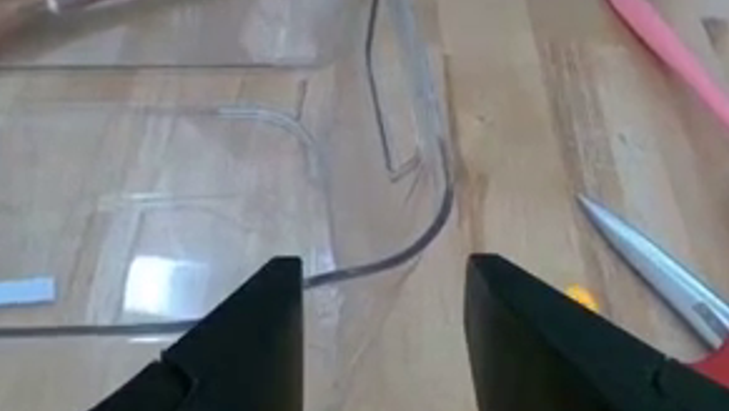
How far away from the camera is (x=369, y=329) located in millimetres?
281

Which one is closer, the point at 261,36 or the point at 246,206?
the point at 246,206

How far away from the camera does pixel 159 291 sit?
282mm

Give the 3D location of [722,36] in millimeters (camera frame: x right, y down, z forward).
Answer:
(183, -87, 424)

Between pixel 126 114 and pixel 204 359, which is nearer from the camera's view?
pixel 204 359

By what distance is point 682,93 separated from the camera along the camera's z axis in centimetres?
38.9

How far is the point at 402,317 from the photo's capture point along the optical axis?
0.290m

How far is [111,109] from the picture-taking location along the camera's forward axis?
334 millimetres

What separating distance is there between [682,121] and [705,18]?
89 millimetres

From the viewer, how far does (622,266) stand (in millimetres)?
318

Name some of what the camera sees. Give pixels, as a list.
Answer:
- empty clear tray [387,221]

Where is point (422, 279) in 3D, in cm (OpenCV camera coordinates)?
(2.0, 2.6, 30.1)

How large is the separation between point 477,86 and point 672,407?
12.34 inches

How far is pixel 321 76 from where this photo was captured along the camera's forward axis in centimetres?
36.3

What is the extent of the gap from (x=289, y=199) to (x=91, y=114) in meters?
0.093

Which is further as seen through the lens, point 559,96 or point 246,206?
point 559,96

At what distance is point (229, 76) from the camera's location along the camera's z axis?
0.355 metres
